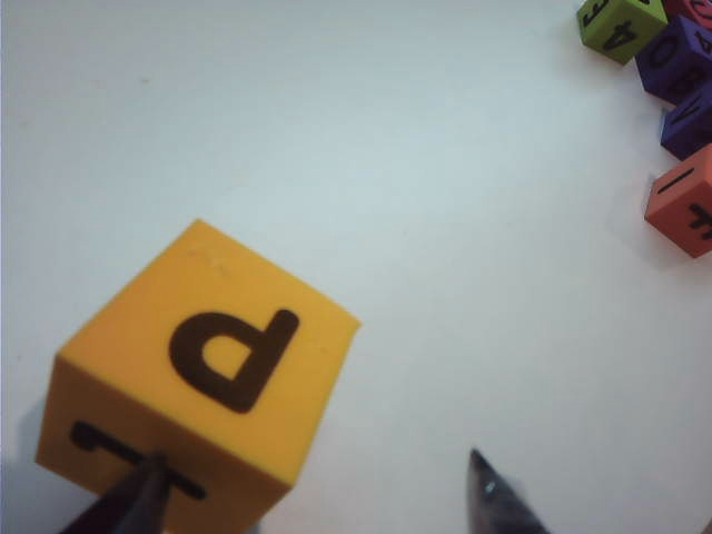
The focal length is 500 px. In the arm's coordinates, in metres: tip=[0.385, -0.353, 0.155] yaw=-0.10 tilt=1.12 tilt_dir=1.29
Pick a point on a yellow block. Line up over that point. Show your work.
Yellow block: pixel (208, 364)
Where the gripper would land: (298, 482)
Gap right in the image: about -0.022 m
Gap up in the image: about 0.022 m
Image right, in the arm's axes = (cos(yaw), sin(yaw)) = (cos(-0.10), sin(-0.10)) = (0.995, -0.100)
Image up, in the arm's axes = (-sin(yaw), cos(yaw)) = (0.100, 0.995)
Move = gap right * image right + gap up * image up = -0.022 * (0.995, -0.100) + 0.022 * (0.100, 0.995) = (-0.020, 0.024) m
Target = tip + move = (0.385, -0.353) + (-0.020, 0.024) = (0.365, -0.329) m
Distance to move = sqrt((-0.020)^2 + 0.024^2) = 0.031 m
Lined up before moving (within 0.02 m)? 0.031 >= 0.02, so no
